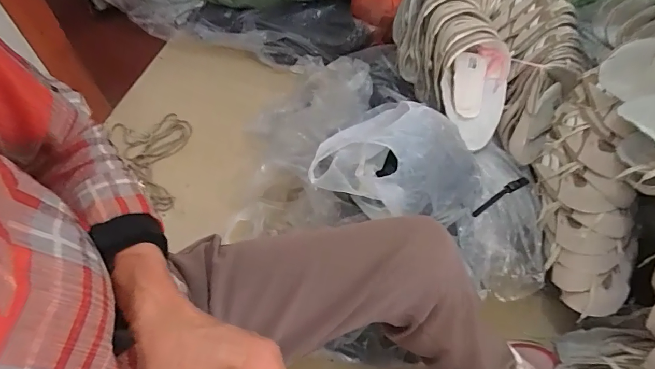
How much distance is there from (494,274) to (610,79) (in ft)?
1.34

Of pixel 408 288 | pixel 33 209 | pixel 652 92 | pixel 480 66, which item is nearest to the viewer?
pixel 33 209

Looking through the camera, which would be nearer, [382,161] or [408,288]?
[408,288]

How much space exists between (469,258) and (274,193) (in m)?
0.42

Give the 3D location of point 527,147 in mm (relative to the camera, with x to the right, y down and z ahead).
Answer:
(451, -82, 901)

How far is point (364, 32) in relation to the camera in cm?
109.6

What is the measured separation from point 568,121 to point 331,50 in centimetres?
68.2

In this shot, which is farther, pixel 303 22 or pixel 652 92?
pixel 303 22

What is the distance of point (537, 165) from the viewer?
0.81 metres

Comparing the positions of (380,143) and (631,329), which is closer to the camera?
(380,143)

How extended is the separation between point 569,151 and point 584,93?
13.4 cm

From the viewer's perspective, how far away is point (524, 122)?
807 millimetres

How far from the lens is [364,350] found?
723mm

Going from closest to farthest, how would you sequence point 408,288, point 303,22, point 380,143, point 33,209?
point 33,209
point 408,288
point 380,143
point 303,22

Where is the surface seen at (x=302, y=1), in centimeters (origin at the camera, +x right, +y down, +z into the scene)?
(-7.4, -54.0, 118.1)

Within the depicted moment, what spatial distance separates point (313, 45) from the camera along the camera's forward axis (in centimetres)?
121.5

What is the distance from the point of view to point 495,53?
2.761 feet

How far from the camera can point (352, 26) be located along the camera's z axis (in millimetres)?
1115

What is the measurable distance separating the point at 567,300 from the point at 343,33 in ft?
2.84

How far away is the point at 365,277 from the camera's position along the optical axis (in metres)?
0.44

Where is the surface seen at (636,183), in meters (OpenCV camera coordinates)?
(0.468, -0.001, 0.607)

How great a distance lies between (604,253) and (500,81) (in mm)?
395

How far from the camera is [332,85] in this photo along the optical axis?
2.763ft
